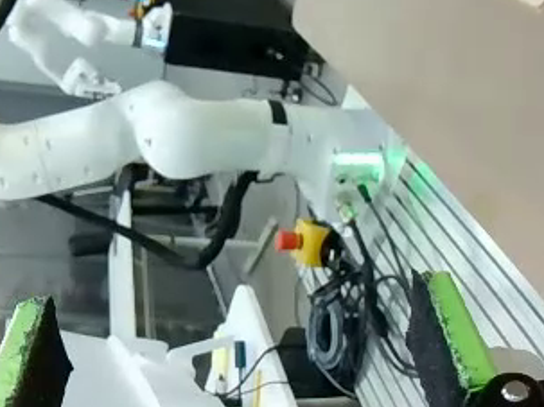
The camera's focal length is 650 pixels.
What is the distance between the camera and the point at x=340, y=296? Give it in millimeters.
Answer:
1058 mm
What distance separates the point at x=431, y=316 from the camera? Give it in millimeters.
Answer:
129 mm
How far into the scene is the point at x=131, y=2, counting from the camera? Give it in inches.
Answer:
119.7 in
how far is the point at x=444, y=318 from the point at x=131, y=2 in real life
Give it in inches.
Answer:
124.6 in
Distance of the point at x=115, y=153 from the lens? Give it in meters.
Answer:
0.920 m
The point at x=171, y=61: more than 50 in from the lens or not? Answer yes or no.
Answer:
yes
